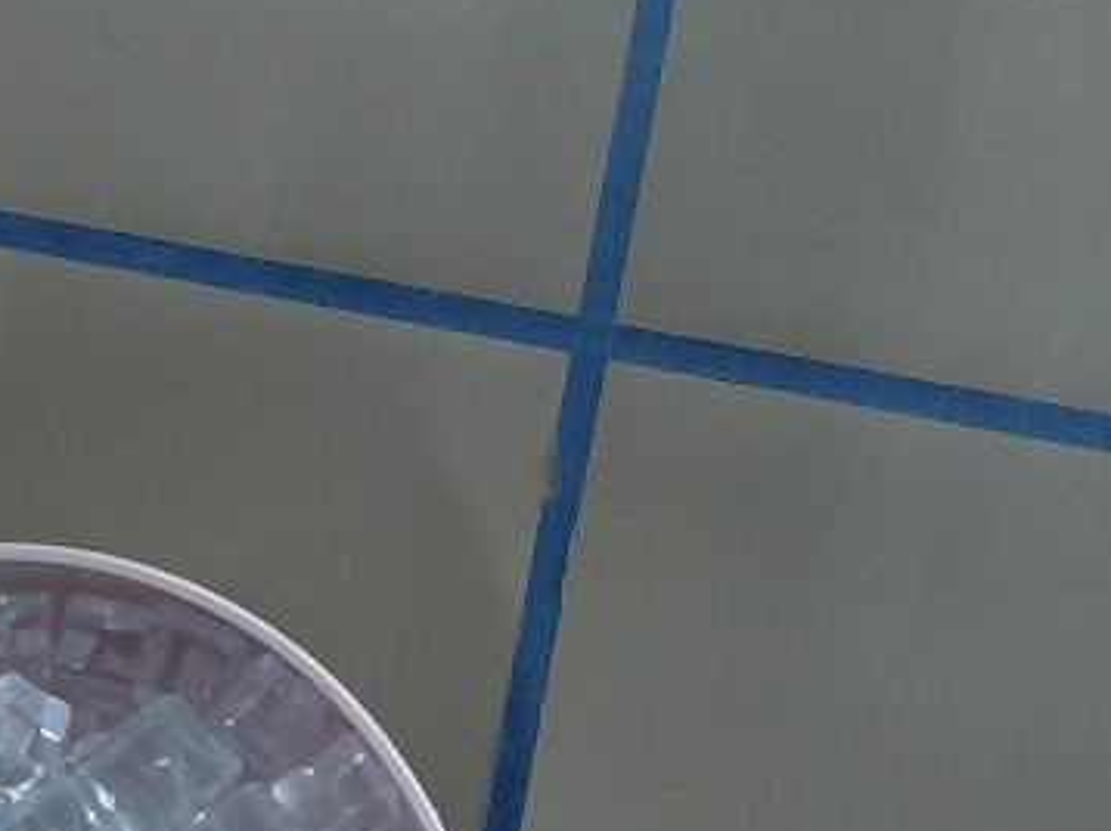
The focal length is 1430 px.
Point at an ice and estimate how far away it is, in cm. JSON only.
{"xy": [159, 764], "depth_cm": 32.4}
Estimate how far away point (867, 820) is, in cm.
37.3
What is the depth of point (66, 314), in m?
0.394
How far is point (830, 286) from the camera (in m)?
0.385
